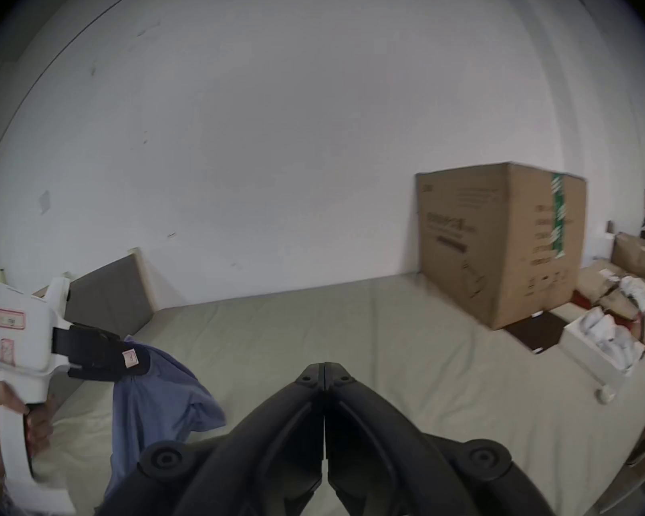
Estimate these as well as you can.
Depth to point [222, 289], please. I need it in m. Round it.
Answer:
1.11 metres.
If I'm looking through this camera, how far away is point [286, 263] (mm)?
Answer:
1093 millimetres.
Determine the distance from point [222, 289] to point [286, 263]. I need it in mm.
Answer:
367 millimetres.
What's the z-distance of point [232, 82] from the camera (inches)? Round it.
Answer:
34 inches.
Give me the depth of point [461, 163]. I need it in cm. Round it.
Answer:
97 centimetres.
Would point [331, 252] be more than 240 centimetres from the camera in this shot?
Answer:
No.
